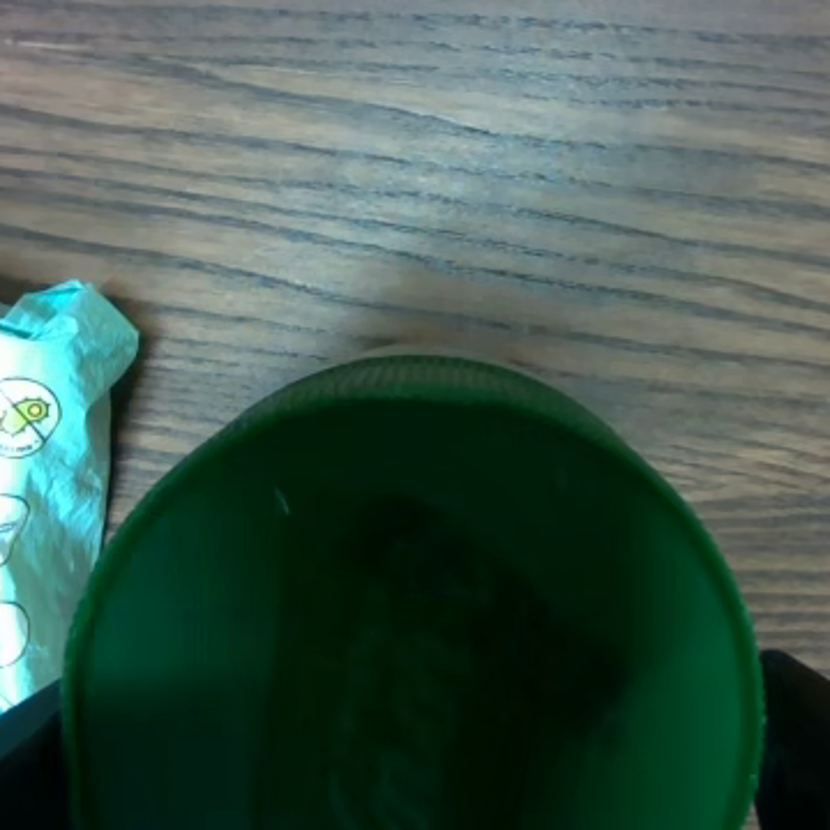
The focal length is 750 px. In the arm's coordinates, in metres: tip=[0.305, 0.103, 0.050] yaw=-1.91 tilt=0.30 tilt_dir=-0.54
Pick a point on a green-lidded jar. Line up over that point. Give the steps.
Green-lidded jar: at (409, 637)
Going straight down, the gripper lands at: (455, 686)
Offset right in the image: about -0.006 m
Offset up in the image: about 0.019 m
Image right, in the arm's axes = (cos(yaw), sin(yaw)) = (cos(-1.91), sin(-1.91)) = (-0.333, -0.943)
Image up, in the arm's axes = (-sin(yaw), cos(yaw)) = (0.943, -0.333)
Move = offset right * image right + offset up * image up = -0.006 * (-0.333, -0.943) + 0.019 * (0.943, -0.333) = (0.020, -0.001) m
Target = tip + move = (0.305, 0.103) + (0.020, -0.001) = (0.325, 0.102) m
Length of the move = sqrt(0.020^2 + (-0.001)^2) = 0.02002 m
Lined up before moving (within 0.02 m)? 0.02002 >= 0.02, so no
